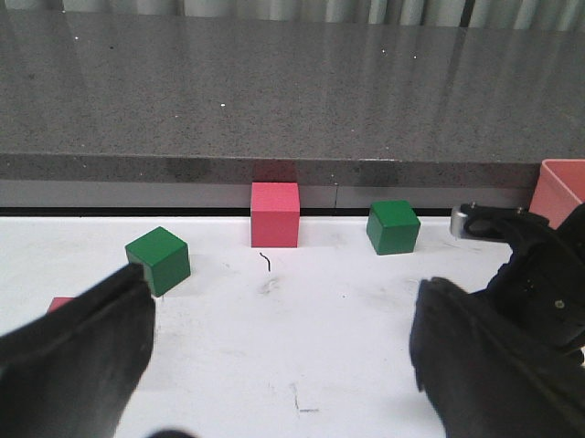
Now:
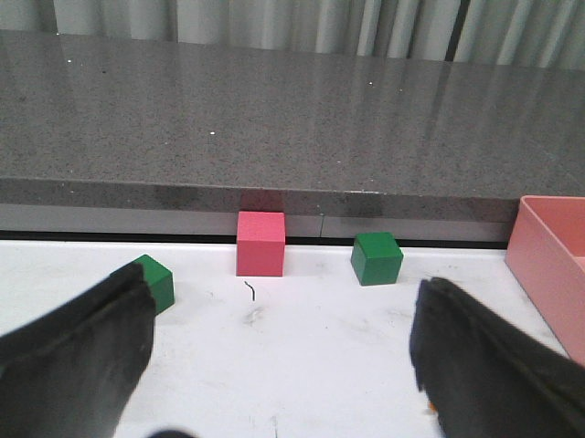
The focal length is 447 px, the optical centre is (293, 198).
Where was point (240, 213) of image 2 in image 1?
[254, 185]
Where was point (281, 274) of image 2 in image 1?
[295, 245]
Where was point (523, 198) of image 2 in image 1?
[544, 162]
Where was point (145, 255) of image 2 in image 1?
[160, 228]
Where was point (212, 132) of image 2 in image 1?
[222, 104]
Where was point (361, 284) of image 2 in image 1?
[377, 253]
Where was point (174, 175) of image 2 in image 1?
[185, 147]
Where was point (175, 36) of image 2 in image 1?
[182, 10]
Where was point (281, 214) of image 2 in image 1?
[295, 185]
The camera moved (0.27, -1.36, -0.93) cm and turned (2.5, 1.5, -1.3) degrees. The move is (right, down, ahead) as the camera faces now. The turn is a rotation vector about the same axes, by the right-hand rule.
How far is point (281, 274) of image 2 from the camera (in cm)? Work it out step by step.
Match in image 1: (295, 245)
Lens distortion: small
Corrected for the turn = (295, 245) rotated by (-2.5, -1.5, 1.3) degrees = (282, 265)
Disparity in y = 265 - 274 = -9 px, too small to triangulate
Estimated depth: about 58.0 cm
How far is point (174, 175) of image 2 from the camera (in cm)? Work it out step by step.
Match in image 1: (185, 147)
Lens distortion: small
Corrected for the turn = (185, 147) rotated by (-2.5, -1.5, 1.3) degrees = (174, 164)
Disparity in y = 164 - 175 = -11 px
Pixels from centre = 164 - 198 = -34 px
Depth = (focal length * move down - pixels from centre * move ahead) / disparity = (447 * (-1.36) - (-34) * (-0.93)) / (-11) = (-607.92 - 31.62) / (-11) = -639.54 / (-11) = 58.1 cm
